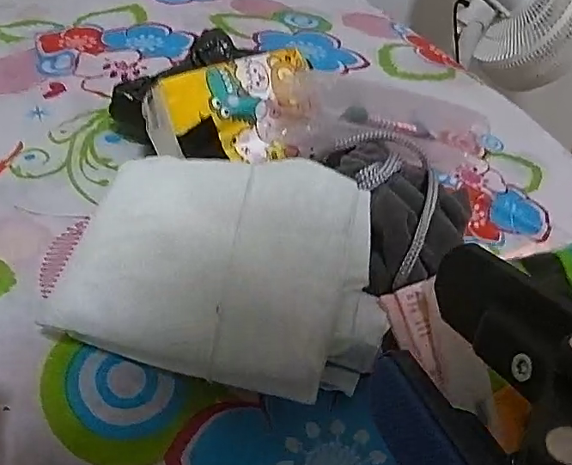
**Estimate depth: point (353, 425). In centimetres, please. Number only.**
14.8

**Depth to point (191, 284), please. In centimetres, please. Number only.**
14.5

**I want to know how far point (505, 67) is from the camera. In centimetres, please. Number only.**
69.7

**Along the viewing direction, how far away is point (270, 250) in centimetres? Number only.**
15.0

